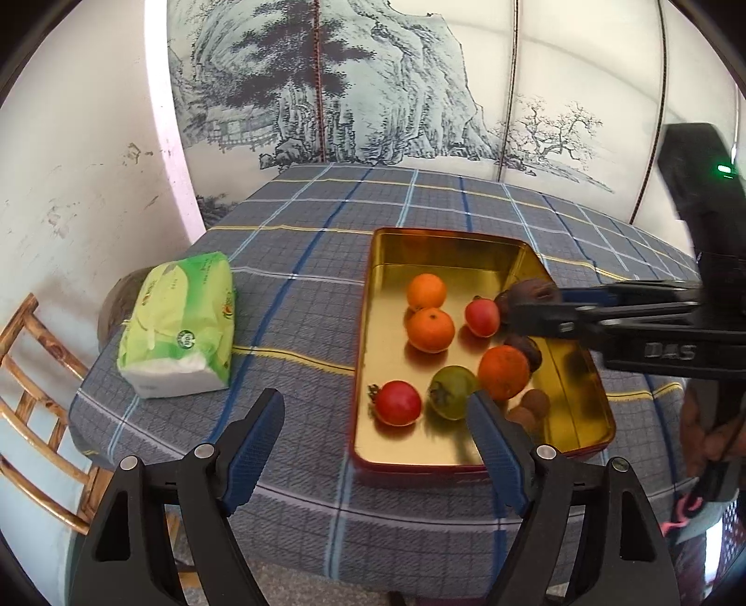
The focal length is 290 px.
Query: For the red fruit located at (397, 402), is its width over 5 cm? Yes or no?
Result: No
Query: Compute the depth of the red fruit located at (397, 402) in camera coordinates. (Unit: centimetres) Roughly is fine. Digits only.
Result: 18
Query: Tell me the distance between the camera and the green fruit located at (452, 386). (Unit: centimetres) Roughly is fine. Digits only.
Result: 18
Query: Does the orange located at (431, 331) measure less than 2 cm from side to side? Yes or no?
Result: No
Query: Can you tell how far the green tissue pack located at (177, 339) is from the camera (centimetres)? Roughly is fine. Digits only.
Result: 19
